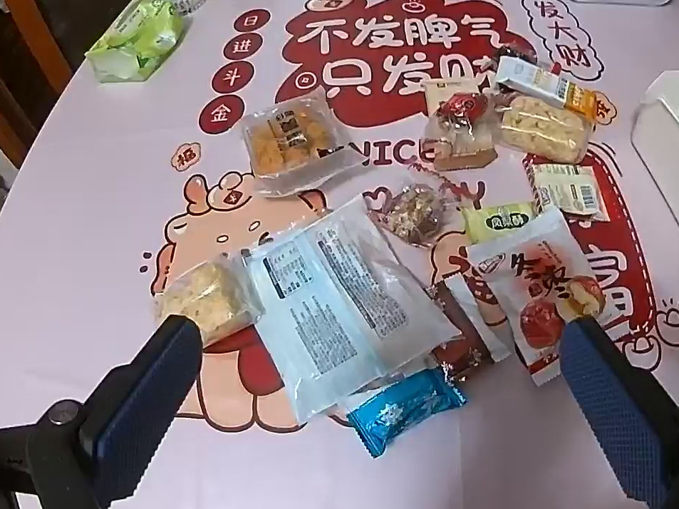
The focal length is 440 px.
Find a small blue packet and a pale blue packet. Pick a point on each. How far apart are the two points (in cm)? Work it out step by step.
Small blue packet: pixel (405, 410), depth ≈ 26.6 cm
Pale blue packet: pixel (337, 292), depth ≈ 30.7 cm
Gap across the image ≈ 8.6 cm
Depth gap = 30.7 − 26.6 = 4.1 cm
Straight-line distance = √(gap across the image² + depth gap²) = √(8.6² + 4.1²) = 9.5 cm
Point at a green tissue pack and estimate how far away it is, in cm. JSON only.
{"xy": [137, 39], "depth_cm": 51.7}
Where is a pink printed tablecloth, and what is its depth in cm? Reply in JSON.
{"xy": [45, 256], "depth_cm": 36.7}
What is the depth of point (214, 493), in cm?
24.8
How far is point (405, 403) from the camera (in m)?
0.268
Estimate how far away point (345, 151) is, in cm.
38.0
